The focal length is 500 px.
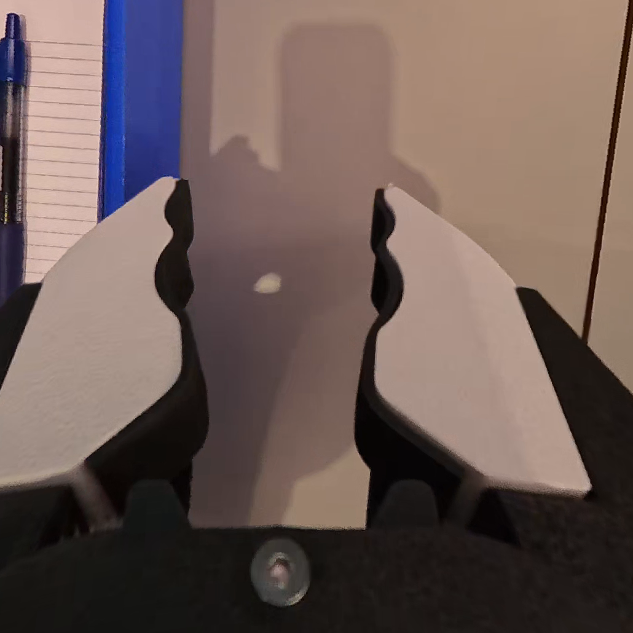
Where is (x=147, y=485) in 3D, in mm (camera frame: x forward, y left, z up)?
(62, 20, -19)

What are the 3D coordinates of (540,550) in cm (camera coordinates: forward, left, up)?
(6.2, -2.4, -2.4)

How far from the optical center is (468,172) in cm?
21.7

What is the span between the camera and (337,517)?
0.868ft

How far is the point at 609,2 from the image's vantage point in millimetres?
198

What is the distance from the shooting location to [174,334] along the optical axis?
0.080 metres

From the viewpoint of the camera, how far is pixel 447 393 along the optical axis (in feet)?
0.249

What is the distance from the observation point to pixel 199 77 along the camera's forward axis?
0.203 meters

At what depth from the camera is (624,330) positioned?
24.1cm

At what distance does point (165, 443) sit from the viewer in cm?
7.2

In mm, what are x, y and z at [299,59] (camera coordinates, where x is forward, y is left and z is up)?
(202, 8, 114)

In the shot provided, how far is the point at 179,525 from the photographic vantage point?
0.195 feet
